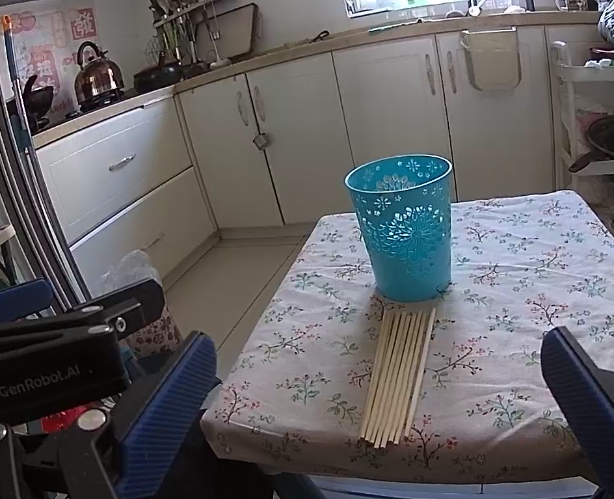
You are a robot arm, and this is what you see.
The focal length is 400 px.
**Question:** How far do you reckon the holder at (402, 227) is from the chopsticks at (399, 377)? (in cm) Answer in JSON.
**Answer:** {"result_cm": 17.0}

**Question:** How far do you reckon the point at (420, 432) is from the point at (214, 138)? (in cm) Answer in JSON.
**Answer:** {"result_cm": 156.2}

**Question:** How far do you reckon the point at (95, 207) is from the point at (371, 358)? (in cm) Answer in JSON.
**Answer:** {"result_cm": 121.3}

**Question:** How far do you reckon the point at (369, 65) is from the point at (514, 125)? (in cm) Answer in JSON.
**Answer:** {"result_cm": 54.0}

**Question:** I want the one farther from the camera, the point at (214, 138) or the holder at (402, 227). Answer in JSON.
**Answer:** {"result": "point at (214, 138)"}

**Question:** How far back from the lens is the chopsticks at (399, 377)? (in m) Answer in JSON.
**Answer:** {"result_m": 0.383}

